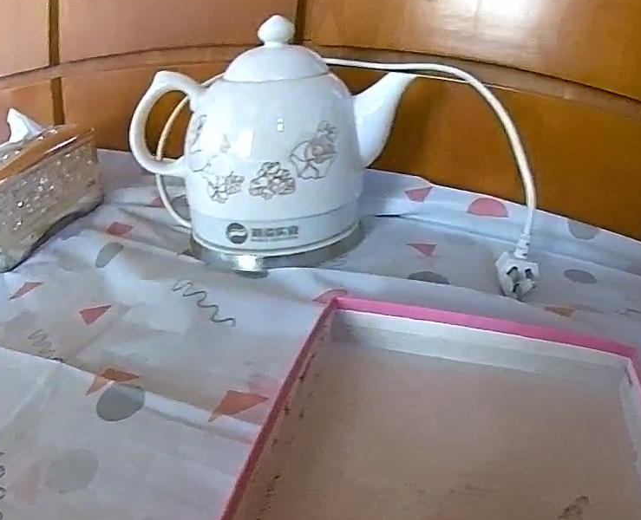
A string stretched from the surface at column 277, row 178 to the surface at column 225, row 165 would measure 1.6 inches.
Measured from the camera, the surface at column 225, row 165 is 15.5 inches away.
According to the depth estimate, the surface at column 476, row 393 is 11.0 inches from the camera.
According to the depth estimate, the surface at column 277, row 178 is 15.3 inches from the camera.
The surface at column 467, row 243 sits 18.3 inches from the camera.
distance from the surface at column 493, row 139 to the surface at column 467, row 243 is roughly 4.4 inches
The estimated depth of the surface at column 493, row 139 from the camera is 19.2 inches.
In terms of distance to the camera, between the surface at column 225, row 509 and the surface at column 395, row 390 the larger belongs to the surface at column 395, row 390.
